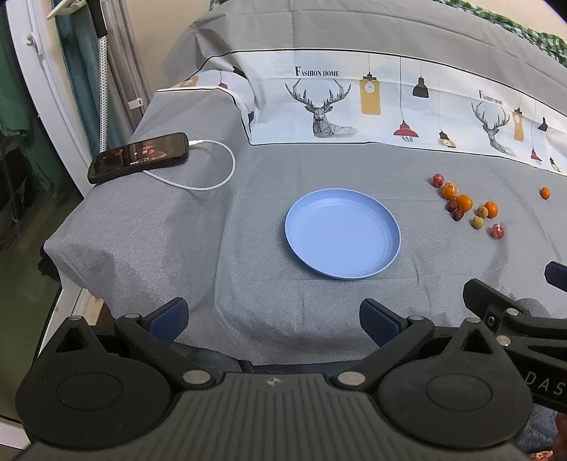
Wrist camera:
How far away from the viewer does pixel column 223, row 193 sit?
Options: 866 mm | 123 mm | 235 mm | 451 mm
451 mm
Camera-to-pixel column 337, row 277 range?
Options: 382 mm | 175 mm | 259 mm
382 mm
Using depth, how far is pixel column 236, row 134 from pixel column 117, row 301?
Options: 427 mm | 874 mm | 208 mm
427 mm
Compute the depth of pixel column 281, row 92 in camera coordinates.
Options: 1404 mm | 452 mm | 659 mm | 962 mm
659 mm
